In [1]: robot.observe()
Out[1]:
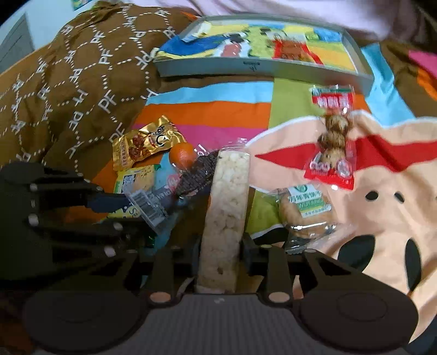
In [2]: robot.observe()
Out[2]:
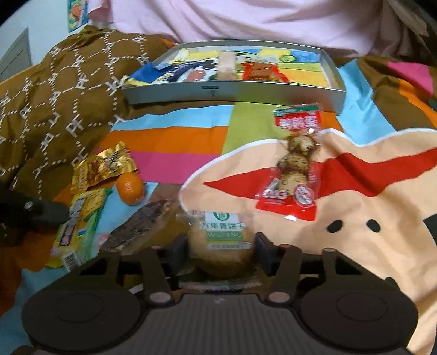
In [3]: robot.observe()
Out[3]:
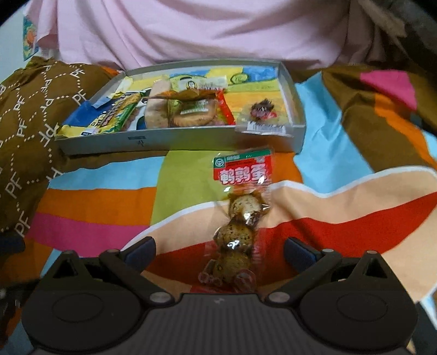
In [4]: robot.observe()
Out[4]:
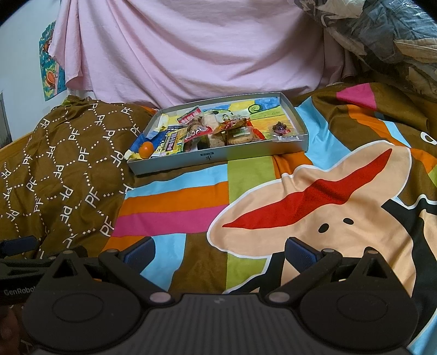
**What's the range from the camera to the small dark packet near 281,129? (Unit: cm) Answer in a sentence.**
From where the picture was taken, the small dark packet near 281,129 is about 34.4 cm away.

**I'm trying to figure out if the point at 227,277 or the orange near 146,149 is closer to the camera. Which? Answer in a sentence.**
Between the orange near 146,149 and the point at 227,277, the nearer to the camera turns out to be the point at 227,277.

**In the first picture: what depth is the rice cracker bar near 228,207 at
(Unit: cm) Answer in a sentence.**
As far as I can tell, the rice cracker bar near 228,207 is 13.4 cm from the camera.

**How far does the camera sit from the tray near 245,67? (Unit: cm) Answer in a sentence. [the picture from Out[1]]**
Looking through the camera, the tray near 245,67 is about 24.8 cm away.

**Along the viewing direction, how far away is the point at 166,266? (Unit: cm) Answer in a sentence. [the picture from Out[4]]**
The point at 166,266 appears at a camera distance of 24.5 cm.

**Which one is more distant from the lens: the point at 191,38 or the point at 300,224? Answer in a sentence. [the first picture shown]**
Of the pair the point at 191,38 and the point at 300,224, the one farther out is the point at 191,38.

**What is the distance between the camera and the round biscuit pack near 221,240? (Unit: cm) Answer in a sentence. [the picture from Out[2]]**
The estimated depth of the round biscuit pack near 221,240 from the camera is 11.5 cm.

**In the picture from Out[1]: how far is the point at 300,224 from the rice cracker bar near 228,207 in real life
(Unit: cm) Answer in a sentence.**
A straight line from the rice cracker bar near 228,207 to the point at 300,224 would be 6.2 cm long.

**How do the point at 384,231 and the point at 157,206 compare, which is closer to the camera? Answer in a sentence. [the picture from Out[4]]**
Of the point at 384,231 and the point at 157,206, nearest the camera position is the point at 384,231.

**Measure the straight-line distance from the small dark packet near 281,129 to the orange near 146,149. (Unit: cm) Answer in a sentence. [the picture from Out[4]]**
The 3D distance between the small dark packet near 281,129 and the orange near 146,149 comes to 26.7 cm.

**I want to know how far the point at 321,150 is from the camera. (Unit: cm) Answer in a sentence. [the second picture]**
The depth at the point at 321,150 is 19.9 cm.

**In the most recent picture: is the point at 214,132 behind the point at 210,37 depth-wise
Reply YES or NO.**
NO.

